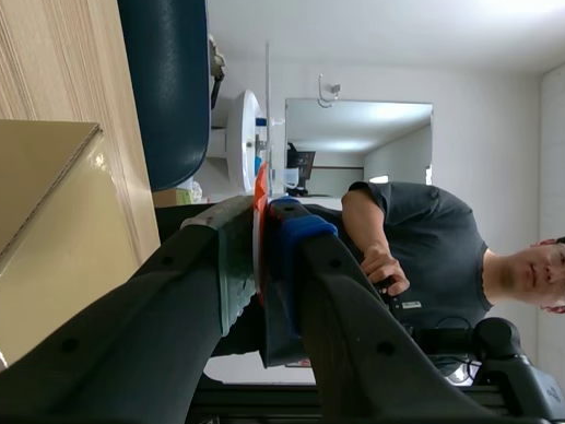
Distance, the spot at pixel x=545, y=10 to the spot at pixel x=552, y=210?
[A] 2.45 metres [B] 0.61 metres [C] 0.31 metres [D] 1.23 metres
[D] 1.23 metres
Distance, the spot at pixel x=341, y=333 to the spot at pixel x=122, y=292 in meters?
0.04 metres
Distance, the spot at pixel x=384, y=8 to the spot at pixel x=142, y=12?
[A] 0.84 metres [B] 0.40 metres [C] 1.75 metres [D] 0.19 metres
[C] 1.75 metres
What's the z-distance of the spot at pixel x=142, y=12 from the camera?
[A] 2.37 metres [B] 1.09 metres [C] 0.50 metres [D] 5.17 metres
[C] 0.50 metres
